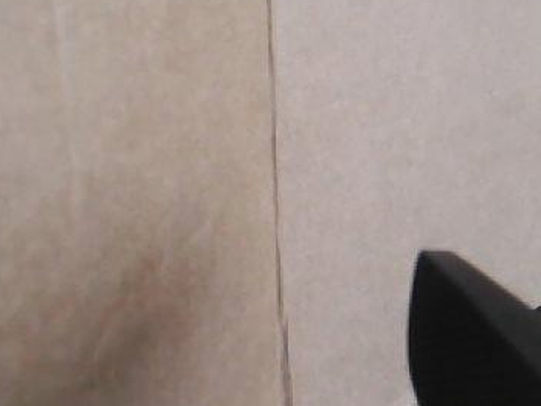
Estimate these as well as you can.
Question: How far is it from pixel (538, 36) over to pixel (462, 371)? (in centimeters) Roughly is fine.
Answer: Looks like 15 centimeters.

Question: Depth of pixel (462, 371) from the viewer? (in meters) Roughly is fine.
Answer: I'd say 0.11 meters.

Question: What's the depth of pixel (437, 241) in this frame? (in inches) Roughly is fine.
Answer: Its depth is about 8 inches.

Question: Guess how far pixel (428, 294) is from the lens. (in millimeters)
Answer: 116 millimeters, roughly.

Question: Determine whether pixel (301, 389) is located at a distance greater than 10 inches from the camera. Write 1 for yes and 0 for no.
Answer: 0

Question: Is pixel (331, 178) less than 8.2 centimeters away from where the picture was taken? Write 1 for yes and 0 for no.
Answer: 0

